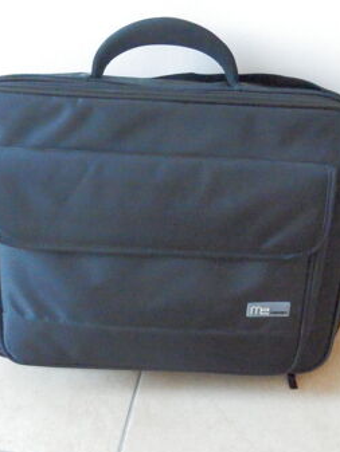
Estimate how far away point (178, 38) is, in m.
0.44
